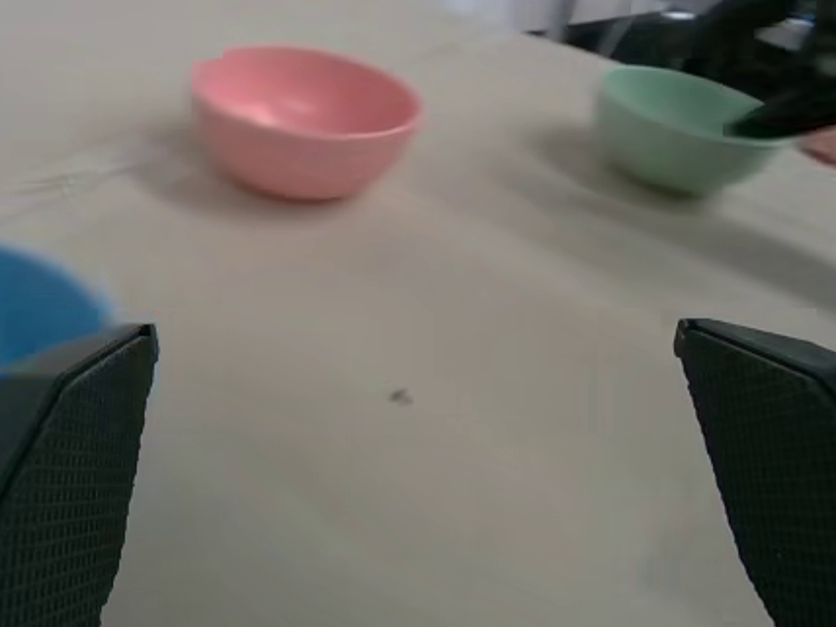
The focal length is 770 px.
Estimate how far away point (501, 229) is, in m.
0.44
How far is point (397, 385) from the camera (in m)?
0.32
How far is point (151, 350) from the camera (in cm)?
10.4
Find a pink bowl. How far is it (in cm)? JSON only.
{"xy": [336, 120], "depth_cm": 48.6}
